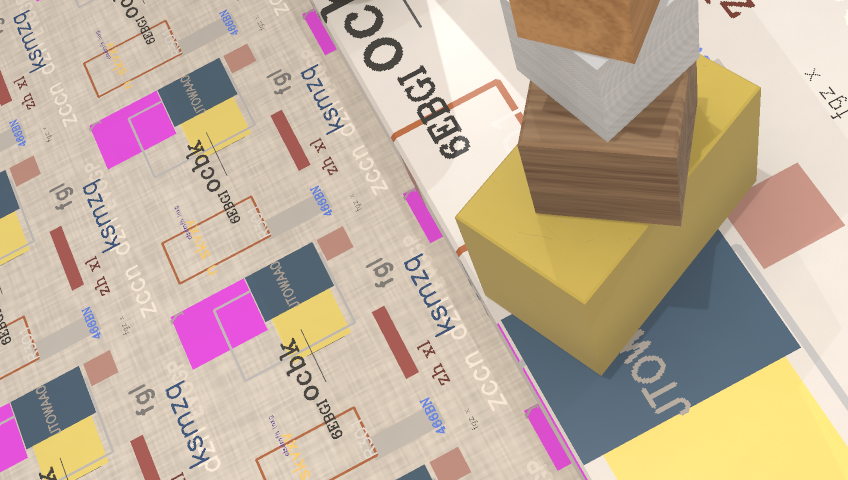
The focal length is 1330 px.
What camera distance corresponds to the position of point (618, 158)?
42.5 cm

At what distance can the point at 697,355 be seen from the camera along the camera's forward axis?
1.693 ft

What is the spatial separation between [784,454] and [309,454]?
0.754m

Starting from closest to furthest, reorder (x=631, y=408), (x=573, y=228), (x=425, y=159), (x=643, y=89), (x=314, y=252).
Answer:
(x=643, y=89)
(x=573, y=228)
(x=631, y=408)
(x=425, y=159)
(x=314, y=252)

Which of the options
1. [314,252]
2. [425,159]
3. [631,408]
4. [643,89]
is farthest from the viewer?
[314,252]

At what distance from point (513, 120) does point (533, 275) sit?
0.412 feet

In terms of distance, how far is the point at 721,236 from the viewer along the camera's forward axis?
53.6 cm

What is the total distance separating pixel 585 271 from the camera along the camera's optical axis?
461 millimetres

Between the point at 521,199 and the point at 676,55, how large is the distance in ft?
0.286

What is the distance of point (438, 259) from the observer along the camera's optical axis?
1259mm

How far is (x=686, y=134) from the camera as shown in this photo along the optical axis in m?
0.445

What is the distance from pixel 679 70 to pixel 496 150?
158mm

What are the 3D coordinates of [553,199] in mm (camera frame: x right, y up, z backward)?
(45, 14, -460)

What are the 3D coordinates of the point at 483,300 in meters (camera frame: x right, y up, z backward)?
(0.024, -0.025, -0.546)

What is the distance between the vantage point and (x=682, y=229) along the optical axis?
0.499m

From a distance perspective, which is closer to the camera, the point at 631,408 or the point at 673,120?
the point at 673,120

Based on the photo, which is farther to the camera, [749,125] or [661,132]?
[749,125]

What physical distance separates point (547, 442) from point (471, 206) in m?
0.711

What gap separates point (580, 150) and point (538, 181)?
0.095 ft

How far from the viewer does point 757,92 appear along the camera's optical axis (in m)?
0.480

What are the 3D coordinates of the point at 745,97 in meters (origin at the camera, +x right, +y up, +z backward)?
(0.116, 0.051, -0.478)

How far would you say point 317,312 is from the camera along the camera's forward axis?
1260 mm
